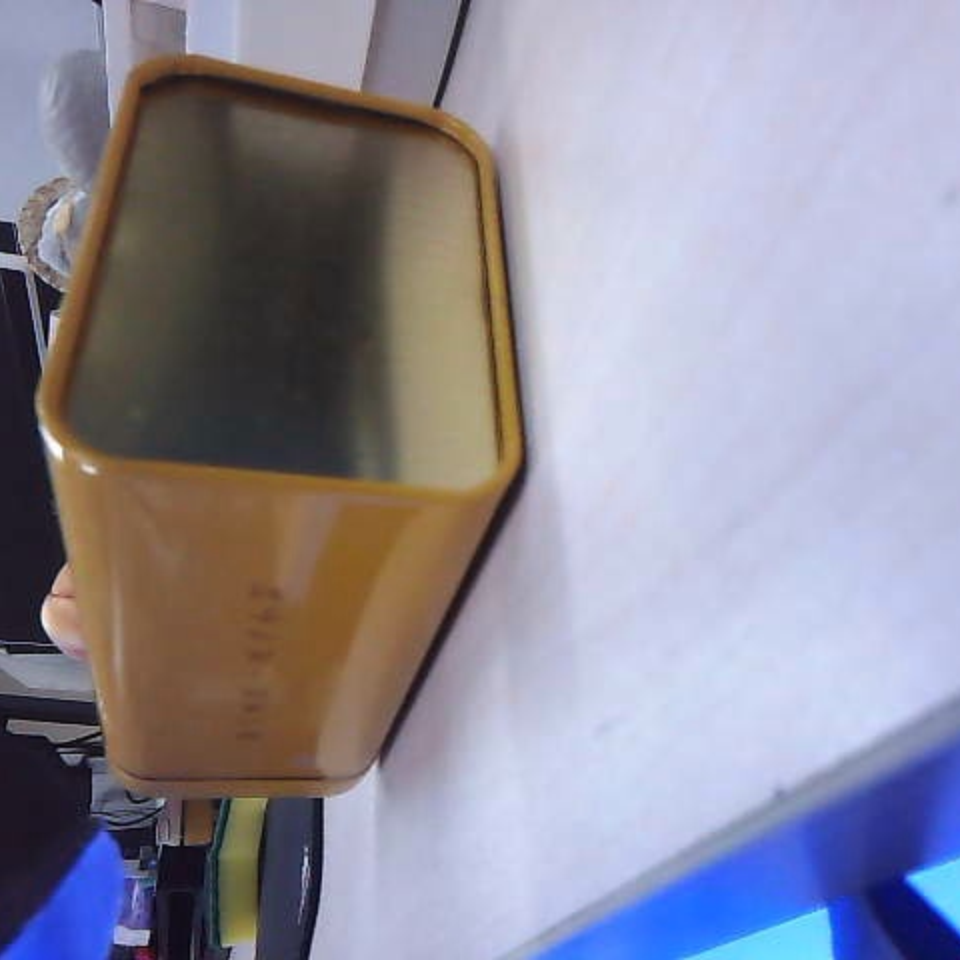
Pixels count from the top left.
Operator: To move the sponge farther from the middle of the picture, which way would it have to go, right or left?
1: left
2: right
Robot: 1
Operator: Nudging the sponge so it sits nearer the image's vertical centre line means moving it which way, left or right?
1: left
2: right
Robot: 2
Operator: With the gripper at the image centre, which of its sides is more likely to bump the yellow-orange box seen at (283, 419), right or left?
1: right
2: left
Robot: 2
